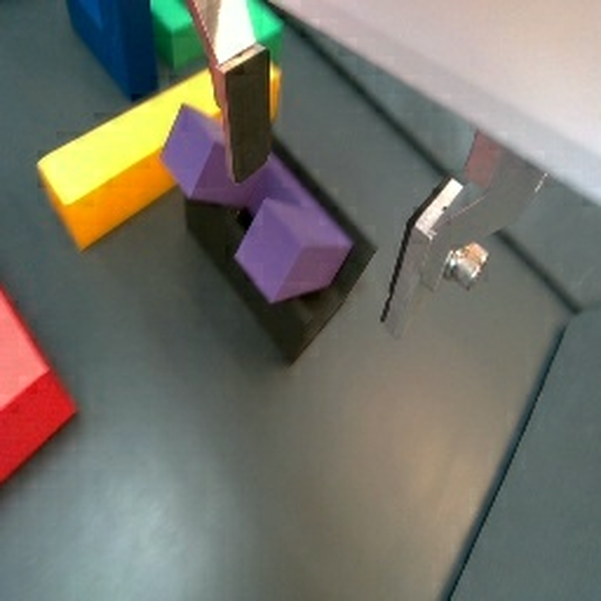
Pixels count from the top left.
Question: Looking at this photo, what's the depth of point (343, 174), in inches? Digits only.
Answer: 13.8

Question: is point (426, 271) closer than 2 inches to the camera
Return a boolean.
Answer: False

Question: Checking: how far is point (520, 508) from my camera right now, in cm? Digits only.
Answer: 23.7

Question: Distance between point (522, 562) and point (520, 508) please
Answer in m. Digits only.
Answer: 0.028

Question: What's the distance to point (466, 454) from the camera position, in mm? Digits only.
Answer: 264

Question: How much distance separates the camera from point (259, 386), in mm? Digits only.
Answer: 254

